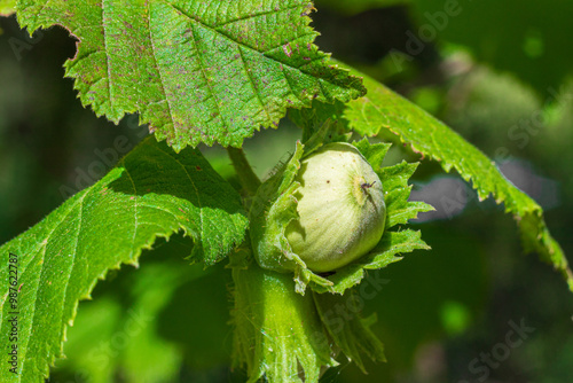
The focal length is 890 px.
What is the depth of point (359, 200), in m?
0.11
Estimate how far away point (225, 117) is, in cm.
10.7
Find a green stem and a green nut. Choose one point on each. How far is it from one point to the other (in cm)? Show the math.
Green stem: pixel (244, 170), depth ≈ 11.9 cm
Green nut: pixel (336, 208), depth ≈ 10.7 cm
Offset across the image ≈ 1.2 cm
Depth offset = 11.9 − 10.7 = 1.2 cm
Total distance = √(offset across the image² + depth offset²) = √(1.2² + 1.2²) = 1.7 cm
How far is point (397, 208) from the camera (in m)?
0.11
